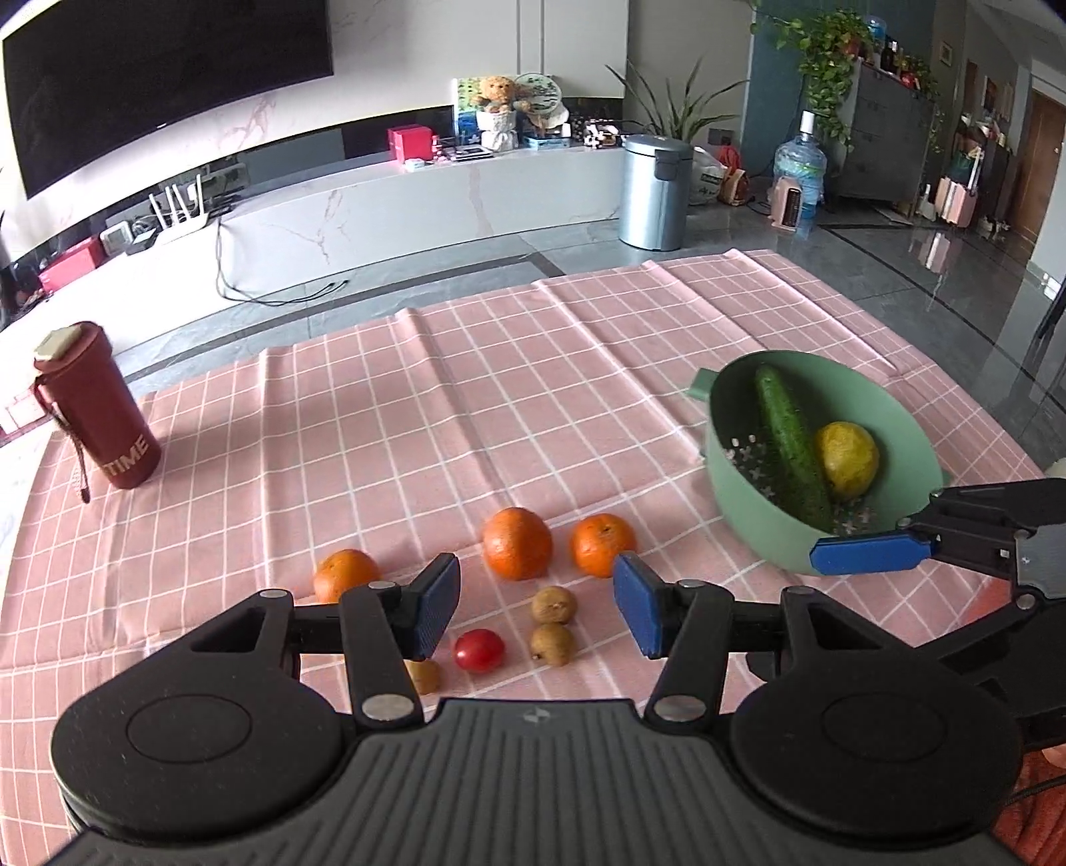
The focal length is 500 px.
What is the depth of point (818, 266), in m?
1.686
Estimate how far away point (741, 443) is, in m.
0.404
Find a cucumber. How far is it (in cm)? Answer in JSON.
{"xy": [805, 494], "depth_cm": 32.3}
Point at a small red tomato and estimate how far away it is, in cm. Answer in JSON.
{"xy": [479, 651], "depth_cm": 26.6}
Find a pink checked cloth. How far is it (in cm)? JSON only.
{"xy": [383, 437], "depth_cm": 41.8}
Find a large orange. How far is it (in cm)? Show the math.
Pixel: (516, 539)
Opposite edges: (517, 507), (517, 580)
Span in pixels = 580 - 507 = 73 px
Physical span ≈ 4.7 cm
Depth = focal length × physical span / span in pixels = 500 × 4.7 / 73 = 32.2 cm
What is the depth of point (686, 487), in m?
0.372
